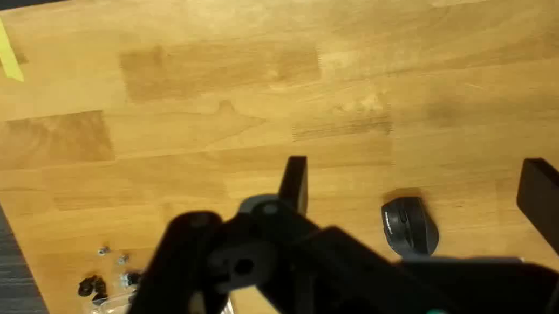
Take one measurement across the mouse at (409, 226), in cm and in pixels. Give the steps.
Physical size ≈ 7.1 cm
Edges: (383, 230), (435, 223)
Size in pixels = √((435 - 383)² + (230 - 223)²) = 52 px
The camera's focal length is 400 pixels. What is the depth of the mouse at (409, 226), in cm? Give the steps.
Depth = focal length · physical size / size in pixels = 400 · 7.1 / 52 = 54.6 cm
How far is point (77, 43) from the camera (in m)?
0.535
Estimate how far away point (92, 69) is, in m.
0.544
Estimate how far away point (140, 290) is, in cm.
8.4
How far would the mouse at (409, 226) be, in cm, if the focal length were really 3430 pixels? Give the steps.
Depth = focal length · physical size / size in pixels = 3430 · 7.1 / 52 = 468.3 cm
